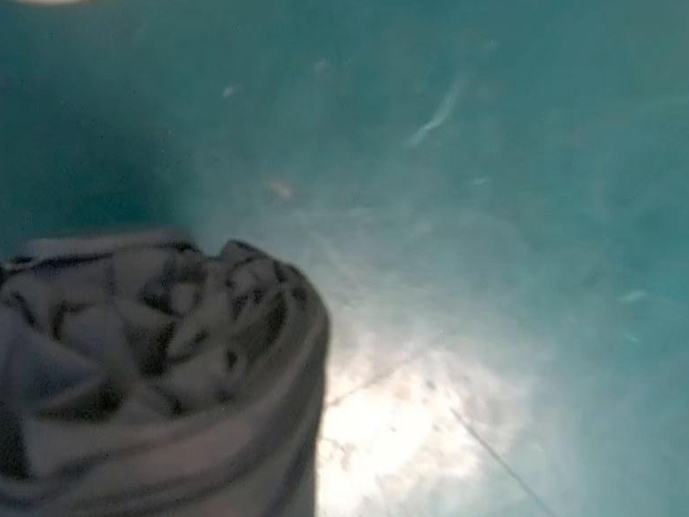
Which is nearest the camera out of the spot at (386, 44) and the spot at (676, 335)? Format: JSON
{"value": "spot at (386, 44)"}
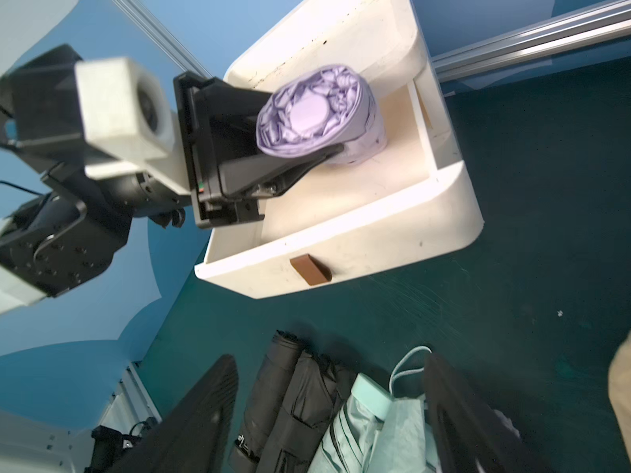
Which is nearest the camera out of the spot at (477, 217) and the spot at (50, 435)? Format: JSON
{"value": "spot at (477, 217)"}
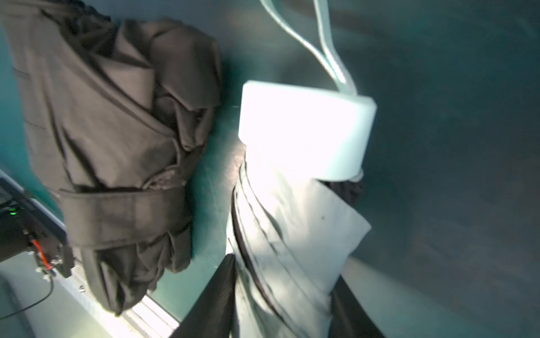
Which is nearest the camera out of the spot at (326, 313) and the spot at (93, 284)? Format: JSON
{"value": "spot at (326, 313)"}
